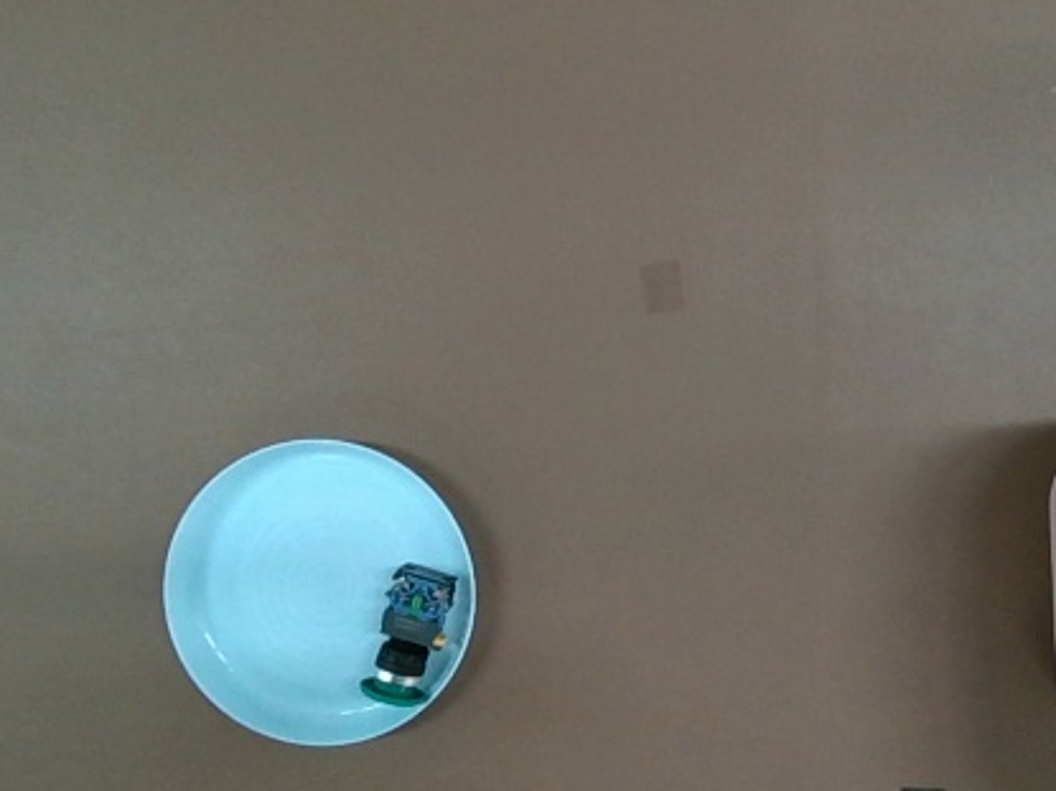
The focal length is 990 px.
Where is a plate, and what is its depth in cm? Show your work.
Position in the image: (291, 543)
Endpoints: (164, 592), (474, 592)
Size in pixels = 474 - 164 = 310 px
Actual size ≈ 18.6 cm
Depth = focal length × actual size / size in pixels = 990 × 18.6 / 310 = 59.4 cm
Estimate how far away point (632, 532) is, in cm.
60.2
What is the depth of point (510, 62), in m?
0.585
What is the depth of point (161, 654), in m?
0.603
